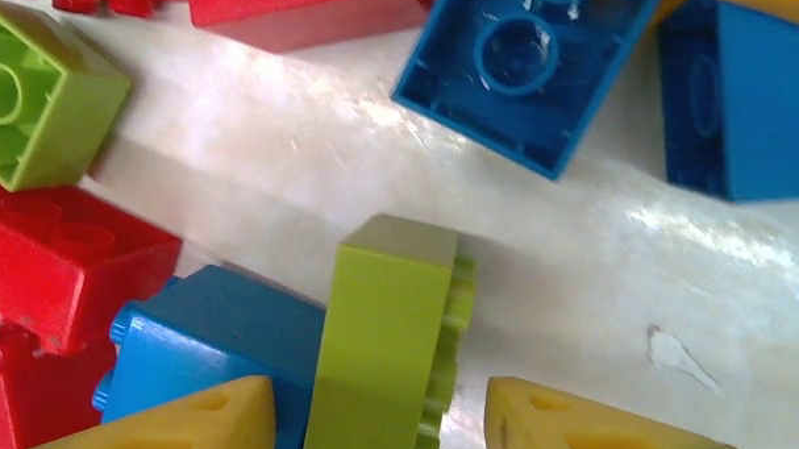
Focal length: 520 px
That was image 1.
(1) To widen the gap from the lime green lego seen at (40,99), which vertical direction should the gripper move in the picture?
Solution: down
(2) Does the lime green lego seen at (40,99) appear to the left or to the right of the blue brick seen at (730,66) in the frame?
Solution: left
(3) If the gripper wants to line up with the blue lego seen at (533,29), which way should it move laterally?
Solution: right
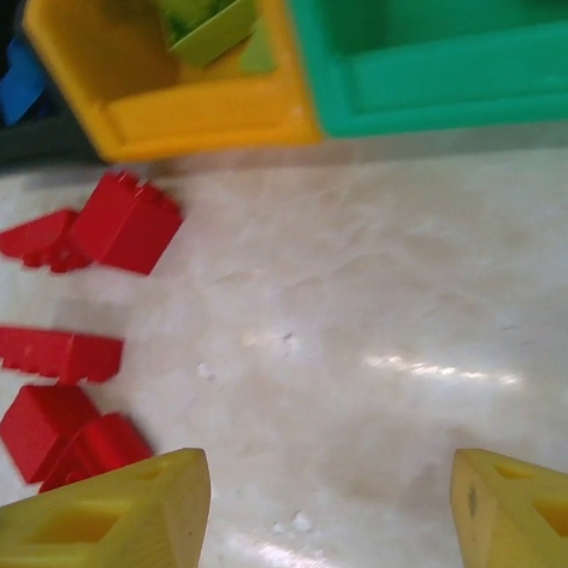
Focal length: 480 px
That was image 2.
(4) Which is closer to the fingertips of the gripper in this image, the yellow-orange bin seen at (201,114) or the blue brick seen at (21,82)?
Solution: the yellow-orange bin
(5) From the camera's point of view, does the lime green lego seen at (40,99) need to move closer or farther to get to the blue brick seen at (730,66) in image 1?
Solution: closer
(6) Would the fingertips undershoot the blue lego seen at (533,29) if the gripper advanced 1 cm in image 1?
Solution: yes
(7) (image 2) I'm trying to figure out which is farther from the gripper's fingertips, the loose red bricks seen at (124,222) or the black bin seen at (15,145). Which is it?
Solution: the black bin
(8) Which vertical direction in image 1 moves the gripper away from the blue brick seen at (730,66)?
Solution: down
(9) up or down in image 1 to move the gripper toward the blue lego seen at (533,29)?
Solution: up
